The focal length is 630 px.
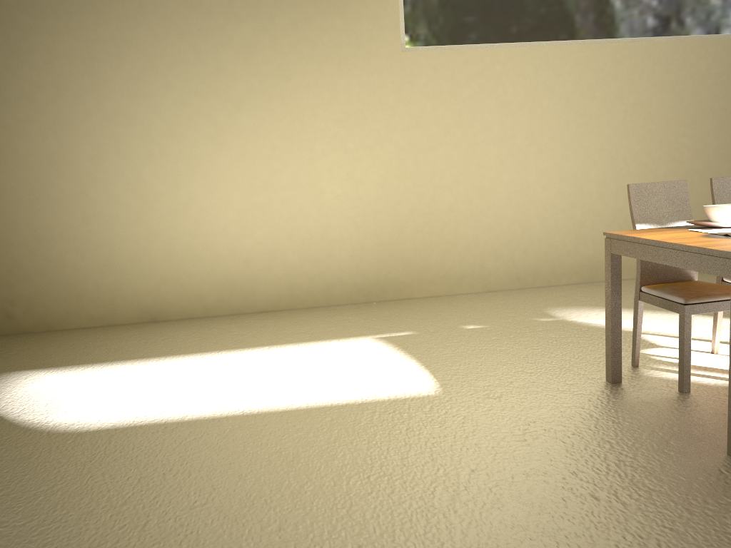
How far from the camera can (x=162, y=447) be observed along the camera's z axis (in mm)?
2869

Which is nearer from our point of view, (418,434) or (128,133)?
(418,434)

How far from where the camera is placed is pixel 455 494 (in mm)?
2280

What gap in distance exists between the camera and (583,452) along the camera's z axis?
8.33 ft

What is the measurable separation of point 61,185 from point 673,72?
5.57m

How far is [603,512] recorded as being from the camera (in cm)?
210

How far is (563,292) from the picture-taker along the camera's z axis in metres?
5.74

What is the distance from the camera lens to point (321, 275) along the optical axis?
5.73 m

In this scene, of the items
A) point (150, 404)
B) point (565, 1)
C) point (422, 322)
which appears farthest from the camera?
point (565, 1)

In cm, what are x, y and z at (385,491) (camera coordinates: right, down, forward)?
(8, 80, 233)

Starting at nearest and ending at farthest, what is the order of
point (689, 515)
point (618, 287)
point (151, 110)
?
point (689, 515)
point (618, 287)
point (151, 110)

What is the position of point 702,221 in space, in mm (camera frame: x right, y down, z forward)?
(1716, -267, 3222)

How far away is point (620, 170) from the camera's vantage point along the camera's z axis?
5961 millimetres

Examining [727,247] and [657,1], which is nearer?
[727,247]

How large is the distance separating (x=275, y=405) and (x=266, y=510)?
3.51 ft

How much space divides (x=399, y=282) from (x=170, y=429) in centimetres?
311

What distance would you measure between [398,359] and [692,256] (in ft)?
6.25

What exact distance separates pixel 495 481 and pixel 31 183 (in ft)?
15.3

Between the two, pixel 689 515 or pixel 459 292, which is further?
pixel 459 292

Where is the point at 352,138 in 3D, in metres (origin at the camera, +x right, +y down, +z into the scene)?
(-0.12, -1.20, 5.59)

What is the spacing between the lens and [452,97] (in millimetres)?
5654

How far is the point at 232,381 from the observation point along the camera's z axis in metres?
3.76

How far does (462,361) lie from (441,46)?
3151 mm
